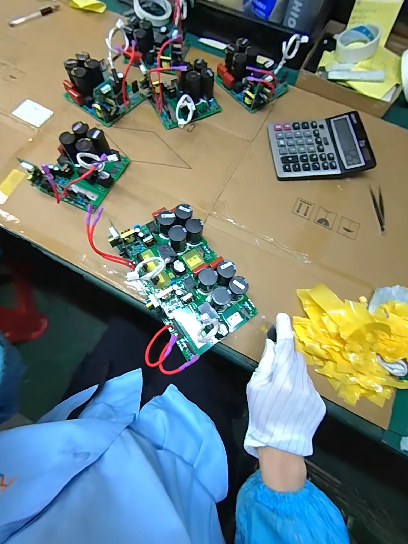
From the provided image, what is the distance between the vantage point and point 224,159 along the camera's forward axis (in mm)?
504

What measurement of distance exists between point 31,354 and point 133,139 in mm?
1000

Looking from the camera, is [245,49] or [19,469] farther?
[245,49]

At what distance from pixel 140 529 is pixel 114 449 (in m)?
0.08

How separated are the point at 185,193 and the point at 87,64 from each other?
343 mm

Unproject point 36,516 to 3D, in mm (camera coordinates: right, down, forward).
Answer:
(-115, 167, 162)

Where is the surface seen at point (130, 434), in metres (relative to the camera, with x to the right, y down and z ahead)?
(-0.084, 0.185, 0.270)

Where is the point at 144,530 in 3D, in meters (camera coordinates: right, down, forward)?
(-0.046, 0.200, 0.184)

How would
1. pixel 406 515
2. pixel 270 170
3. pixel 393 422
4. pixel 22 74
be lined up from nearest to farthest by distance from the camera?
pixel 393 422, pixel 270 170, pixel 22 74, pixel 406 515

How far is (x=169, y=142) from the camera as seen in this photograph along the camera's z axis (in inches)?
19.94

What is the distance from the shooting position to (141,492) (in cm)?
21.3

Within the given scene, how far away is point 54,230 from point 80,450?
342 millimetres

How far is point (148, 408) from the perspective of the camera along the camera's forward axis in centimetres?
40.3

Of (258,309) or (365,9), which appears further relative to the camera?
(365,9)

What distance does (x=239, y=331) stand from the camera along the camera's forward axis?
1.255 ft

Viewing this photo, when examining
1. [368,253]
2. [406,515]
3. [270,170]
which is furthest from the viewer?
[406,515]

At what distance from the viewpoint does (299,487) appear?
0.25 metres

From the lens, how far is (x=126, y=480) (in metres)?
0.22

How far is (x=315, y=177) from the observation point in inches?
18.94

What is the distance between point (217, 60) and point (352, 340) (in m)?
0.68

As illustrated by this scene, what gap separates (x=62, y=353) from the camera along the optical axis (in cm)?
102.6

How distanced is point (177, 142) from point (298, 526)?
24.02 inches

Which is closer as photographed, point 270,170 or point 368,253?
point 368,253
